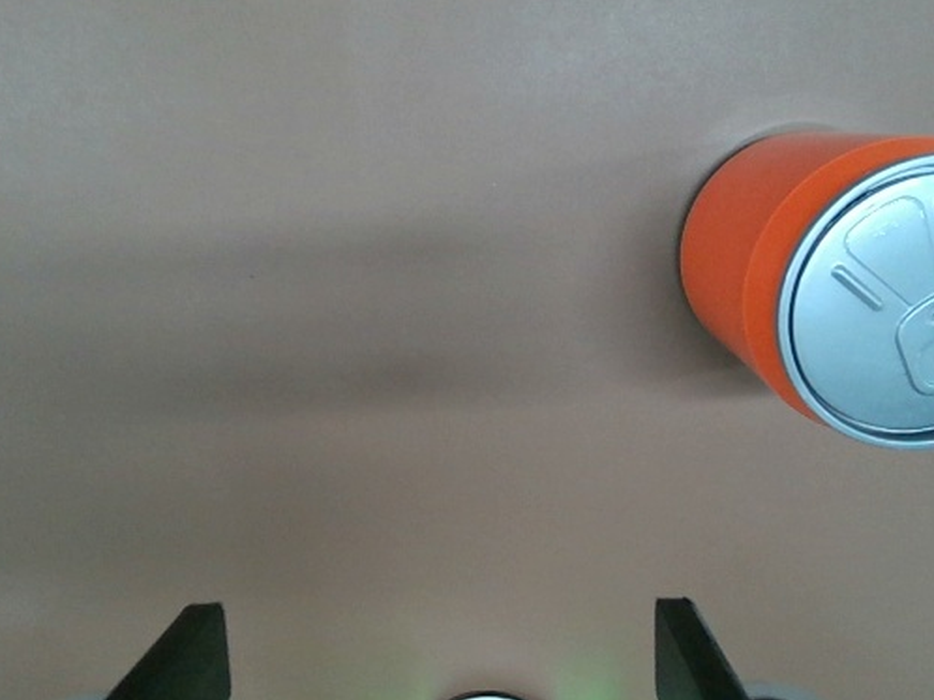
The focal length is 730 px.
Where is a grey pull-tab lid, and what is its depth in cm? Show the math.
Location: (929, 310)
Edges: (932, 156), (932, 443)
Size in pixels = 443 - 156 = 287 px
Physical size ≈ 16.3 cm
Depth = focal length × physical size / size in pixels = 730 × 16.3 / 287 = 41.5 cm
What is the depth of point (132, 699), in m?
0.116
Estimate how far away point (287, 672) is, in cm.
72.0
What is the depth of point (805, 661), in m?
0.694
